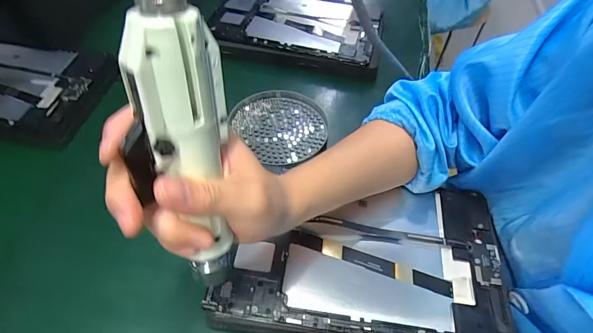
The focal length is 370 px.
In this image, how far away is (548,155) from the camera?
284 mm

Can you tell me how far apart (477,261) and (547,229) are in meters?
0.074

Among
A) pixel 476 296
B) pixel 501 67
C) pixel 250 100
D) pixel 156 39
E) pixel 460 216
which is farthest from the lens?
pixel 250 100

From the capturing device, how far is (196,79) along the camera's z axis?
0.172 meters

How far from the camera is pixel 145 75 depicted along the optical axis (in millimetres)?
161

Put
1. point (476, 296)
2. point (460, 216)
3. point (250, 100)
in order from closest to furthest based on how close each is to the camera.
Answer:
point (476, 296) < point (460, 216) < point (250, 100)

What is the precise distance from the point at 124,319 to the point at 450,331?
26.0 cm

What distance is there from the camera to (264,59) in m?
0.517

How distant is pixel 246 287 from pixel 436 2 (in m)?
1.005

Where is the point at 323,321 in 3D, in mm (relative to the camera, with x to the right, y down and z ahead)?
(22, 122, 294)

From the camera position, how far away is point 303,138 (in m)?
0.428

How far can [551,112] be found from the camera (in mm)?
259

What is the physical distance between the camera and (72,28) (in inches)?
39.16

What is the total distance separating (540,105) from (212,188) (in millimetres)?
230

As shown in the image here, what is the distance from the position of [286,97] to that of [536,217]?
290mm

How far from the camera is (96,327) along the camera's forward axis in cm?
29.9

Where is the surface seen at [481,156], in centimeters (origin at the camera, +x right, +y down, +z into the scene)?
(15.9, -0.8, 32.4)

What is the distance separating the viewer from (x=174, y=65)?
0.527ft

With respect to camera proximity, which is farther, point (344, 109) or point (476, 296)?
point (344, 109)

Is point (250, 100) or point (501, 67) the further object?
point (250, 100)

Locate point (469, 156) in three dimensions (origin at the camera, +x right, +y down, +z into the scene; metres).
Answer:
(0.151, -0.009, 0.328)

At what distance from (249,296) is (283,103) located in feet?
0.797

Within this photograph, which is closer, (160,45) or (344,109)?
(160,45)
